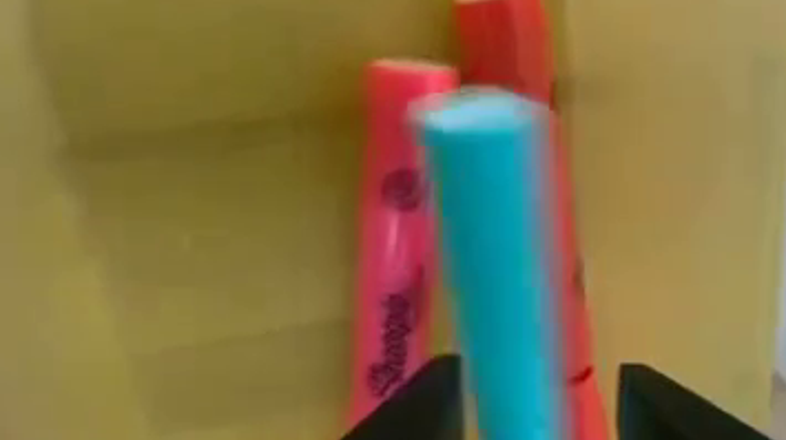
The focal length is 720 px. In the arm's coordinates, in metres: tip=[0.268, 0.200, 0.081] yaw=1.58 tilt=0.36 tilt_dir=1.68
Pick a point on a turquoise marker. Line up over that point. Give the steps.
Turquoise marker: pixel (497, 284)
Spot straight below the gripper: (488, 326)
Error right in the picture ≈ 0.002 m
Error up in the picture ≈ 0.009 m
Picture right, in the arm's axes = (cos(yaw), sin(yaw)) = (cos(1.58), sin(1.58)) = (-0.009, 1.000)
Picture up, in the arm's axes = (-sin(yaw), cos(yaw)) = (-1.000, -0.009)
Move = error right × picture right + error up × picture up = 0.002 × (-0.009, 1.000) + 0.009 × (-1.000, -0.009) = (-0.009, 0.002) m
New position = tip + move = (0.268, 0.200) + (-0.009, 0.002) = (0.259, 0.202) m
Length of the move = √((-0.009)² + 0.002²) = 0.009 m
Lined up to begin with (within 0.02 m)? 0.009 < 0.02, so yes
